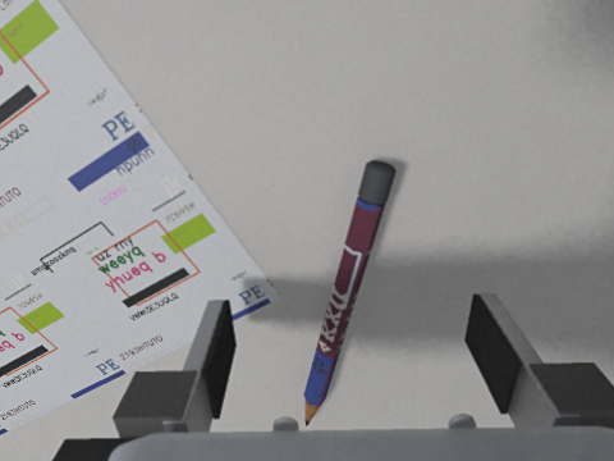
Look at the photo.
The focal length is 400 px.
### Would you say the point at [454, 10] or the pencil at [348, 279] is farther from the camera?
pencil at [348, 279]

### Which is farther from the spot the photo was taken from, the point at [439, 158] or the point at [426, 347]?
point at [426, 347]

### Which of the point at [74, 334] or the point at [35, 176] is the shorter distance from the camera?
point at [35, 176]

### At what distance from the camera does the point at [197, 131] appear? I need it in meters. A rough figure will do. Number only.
0.11

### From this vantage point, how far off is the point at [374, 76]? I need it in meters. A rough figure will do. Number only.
0.11

